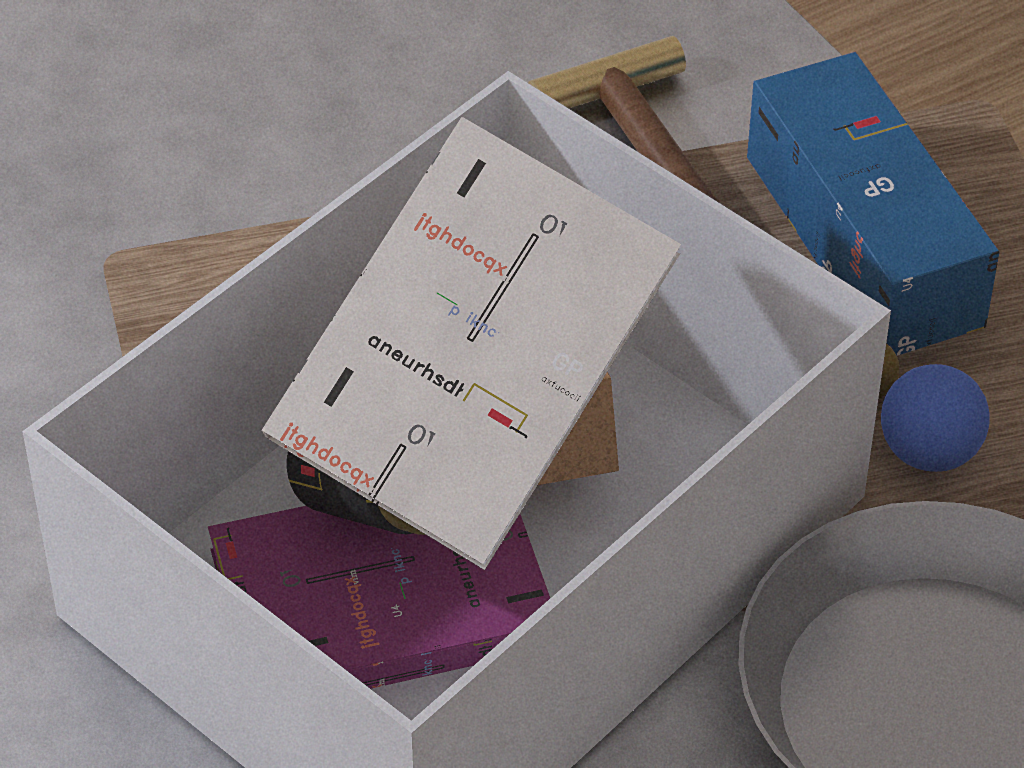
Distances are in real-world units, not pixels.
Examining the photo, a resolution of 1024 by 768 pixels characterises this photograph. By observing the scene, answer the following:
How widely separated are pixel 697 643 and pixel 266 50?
0.601 metres

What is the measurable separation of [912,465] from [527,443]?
0.954 ft

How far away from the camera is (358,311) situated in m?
1.699

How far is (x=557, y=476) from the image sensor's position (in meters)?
1.804

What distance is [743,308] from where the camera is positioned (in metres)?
1.817

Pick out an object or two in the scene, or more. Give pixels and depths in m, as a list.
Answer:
- box (871,200): 1.920 m
- book (472,342): 1.693 m

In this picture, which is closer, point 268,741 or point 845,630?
point 268,741

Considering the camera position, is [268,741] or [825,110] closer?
[268,741]

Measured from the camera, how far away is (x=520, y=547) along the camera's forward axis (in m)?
1.792

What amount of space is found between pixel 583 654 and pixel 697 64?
0.609m

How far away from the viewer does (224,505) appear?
6.045 feet

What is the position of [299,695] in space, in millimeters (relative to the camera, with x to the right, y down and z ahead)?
(-114, 167, 1603)

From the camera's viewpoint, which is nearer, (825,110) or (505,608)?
(505,608)

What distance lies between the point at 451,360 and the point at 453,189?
0.329 feet

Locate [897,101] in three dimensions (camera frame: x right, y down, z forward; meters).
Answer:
(0.442, -0.324, 3.422)

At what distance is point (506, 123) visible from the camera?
1.879 meters

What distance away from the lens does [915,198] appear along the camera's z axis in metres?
1.922

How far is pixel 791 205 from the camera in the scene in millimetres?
1996
